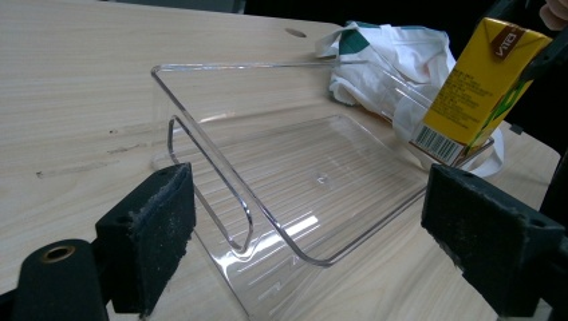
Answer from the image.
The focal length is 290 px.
**Estimate the distance from the camera to the spot at pixel (505, 265). I need it in centimetres.**
6.8 cm

**Is the spot at pixel (206, 288) or the spot at pixel (68, 60) the nearer one?**
The spot at pixel (206, 288)

**distance from camera to the spot at pixel (34, 171) in centimetres?**
19.0 cm

